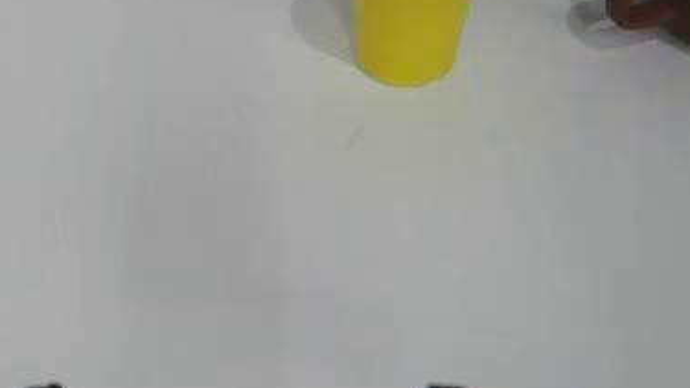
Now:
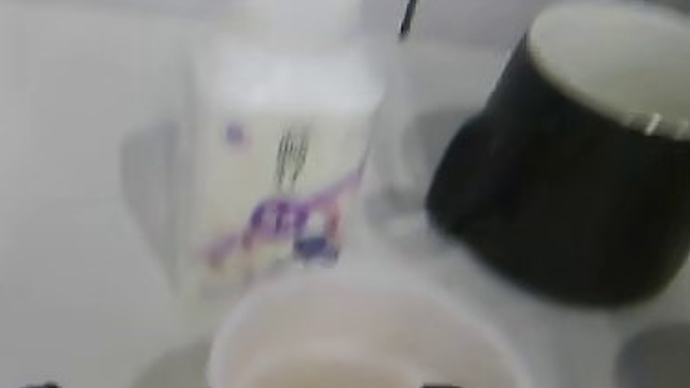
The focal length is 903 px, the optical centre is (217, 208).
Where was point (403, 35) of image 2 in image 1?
out of view
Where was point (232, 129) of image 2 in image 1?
out of view
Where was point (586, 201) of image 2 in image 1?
out of view
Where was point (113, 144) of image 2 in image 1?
out of view
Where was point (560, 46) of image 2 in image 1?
out of view
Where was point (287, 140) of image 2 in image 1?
out of view
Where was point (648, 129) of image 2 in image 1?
out of view
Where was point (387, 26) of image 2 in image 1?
out of view
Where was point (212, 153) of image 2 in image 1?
out of view
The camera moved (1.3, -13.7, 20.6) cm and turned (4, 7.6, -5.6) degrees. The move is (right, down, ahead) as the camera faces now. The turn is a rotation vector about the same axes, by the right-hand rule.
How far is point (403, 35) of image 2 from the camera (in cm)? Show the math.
Same point in image 1: out of view, so can't triangulate
Estimated depth ≈ 47.0 cm
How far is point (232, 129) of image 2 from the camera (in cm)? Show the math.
Same point in image 1: out of view, so can't triangulate
Estimated depth ≈ 26.2 cm
